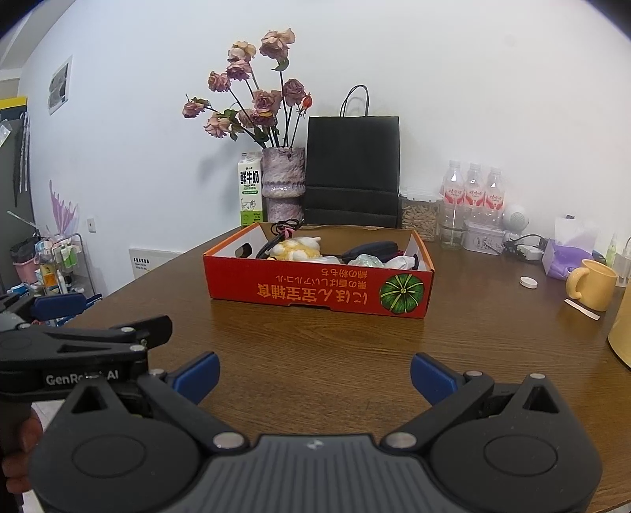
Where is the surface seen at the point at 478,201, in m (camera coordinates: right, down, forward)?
(0.446, -0.230, 0.699)

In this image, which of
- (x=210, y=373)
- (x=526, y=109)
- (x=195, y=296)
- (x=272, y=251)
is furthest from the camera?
(x=526, y=109)

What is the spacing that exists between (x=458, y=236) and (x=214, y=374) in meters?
0.72

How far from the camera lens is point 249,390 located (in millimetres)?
269

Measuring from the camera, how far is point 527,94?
1.810 ft

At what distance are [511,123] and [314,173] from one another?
2.004ft

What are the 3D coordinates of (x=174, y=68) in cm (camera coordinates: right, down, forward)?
(-57.4, -86.8, 83.5)

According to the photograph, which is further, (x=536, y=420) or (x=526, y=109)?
(x=526, y=109)

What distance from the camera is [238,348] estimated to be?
33.3 centimetres

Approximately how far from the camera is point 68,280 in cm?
149.2

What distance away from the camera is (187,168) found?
99.8 centimetres

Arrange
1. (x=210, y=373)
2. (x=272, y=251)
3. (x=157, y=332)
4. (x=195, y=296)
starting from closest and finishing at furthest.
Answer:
(x=210, y=373)
(x=157, y=332)
(x=195, y=296)
(x=272, y=251)

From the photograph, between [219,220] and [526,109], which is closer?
[526,109]

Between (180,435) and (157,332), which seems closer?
(180,435)

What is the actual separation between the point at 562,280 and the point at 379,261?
0.48 meters

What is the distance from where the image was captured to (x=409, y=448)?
5.3 centimetres

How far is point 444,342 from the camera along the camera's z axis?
1.107 ft

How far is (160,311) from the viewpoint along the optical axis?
1.340ft

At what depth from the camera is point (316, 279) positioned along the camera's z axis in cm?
38.9

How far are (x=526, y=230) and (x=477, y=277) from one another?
1.328 feet

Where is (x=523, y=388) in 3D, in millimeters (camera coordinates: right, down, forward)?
(64, 32, 70)

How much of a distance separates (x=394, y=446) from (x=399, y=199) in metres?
0.74

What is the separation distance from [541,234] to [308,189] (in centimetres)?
73.1
